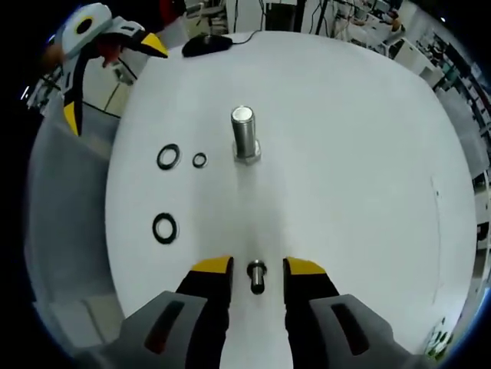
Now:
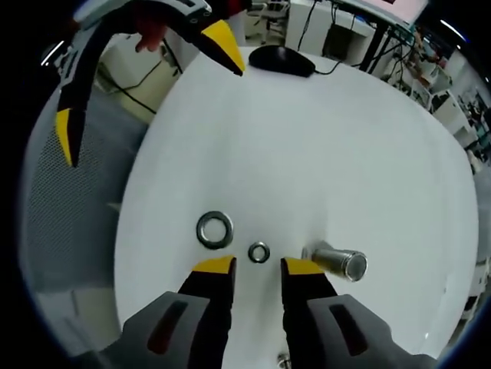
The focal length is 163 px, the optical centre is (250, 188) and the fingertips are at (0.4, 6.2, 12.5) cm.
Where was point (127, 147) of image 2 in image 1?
[102, 154]
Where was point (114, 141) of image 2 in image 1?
[92, 151]
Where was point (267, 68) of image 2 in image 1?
[196, 54]
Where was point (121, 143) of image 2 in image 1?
[97, 151]
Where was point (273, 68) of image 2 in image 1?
[201, 52]
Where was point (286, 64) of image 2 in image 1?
[209, 45]
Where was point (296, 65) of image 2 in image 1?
[217, 44]
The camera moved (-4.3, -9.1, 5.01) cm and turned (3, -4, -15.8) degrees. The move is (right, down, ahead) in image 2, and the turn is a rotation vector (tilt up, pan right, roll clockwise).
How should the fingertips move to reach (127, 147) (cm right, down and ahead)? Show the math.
In image 1: (102, 154)
Lens distortion: too large to triangulate
Depth by eye ≈ 16.6 cm
Right of the camera ≈ -16.4 cm
Down from the camera ≈ -5.4 cm
From the fingertips = (right, down, depth) - fingertips = (-16.4, -5.4, 16.6) - (0.4, 6.2, 12.5) = (-16.8, -11.6, 4.1) cm
If I closed now, would that point be between the fingertips? no
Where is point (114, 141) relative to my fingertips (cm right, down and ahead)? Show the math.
In image 1: (92, 151)
Lens distortion: too large to triangulate
Depth by eye ≈ 14.7 cm
Right of the camera ≈ -17.4 cm
Down from the camera ≈ -5.9 cm
From the fingertips = (right, down, depth) - fingertips = (-17.4, -5.9, 14.7) - (0.4, 6.2, 12.5) = (-17.8, -12.1, 2.2) cm
If I closed now, would that point be between the fingertips? no
